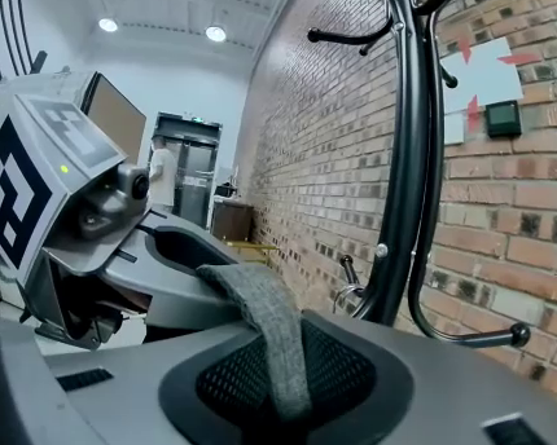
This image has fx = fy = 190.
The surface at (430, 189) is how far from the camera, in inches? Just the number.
5.5
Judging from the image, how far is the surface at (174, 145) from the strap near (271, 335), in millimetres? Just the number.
5483
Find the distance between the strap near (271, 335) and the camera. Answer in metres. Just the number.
0.093
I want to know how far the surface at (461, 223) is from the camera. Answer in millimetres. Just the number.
369
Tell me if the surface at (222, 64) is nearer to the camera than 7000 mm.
yes
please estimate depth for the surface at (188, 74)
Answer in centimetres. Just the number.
416.0
